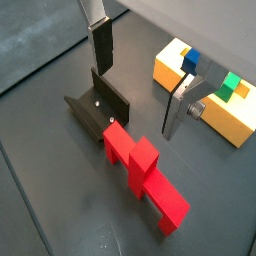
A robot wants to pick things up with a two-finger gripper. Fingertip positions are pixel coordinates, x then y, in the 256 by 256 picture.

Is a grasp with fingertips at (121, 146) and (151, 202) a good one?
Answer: Yes

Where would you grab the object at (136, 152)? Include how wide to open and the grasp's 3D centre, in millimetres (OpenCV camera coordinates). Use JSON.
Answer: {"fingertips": [[127, 189], [155, 144]], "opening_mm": 71, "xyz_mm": [26, 43, 238]}

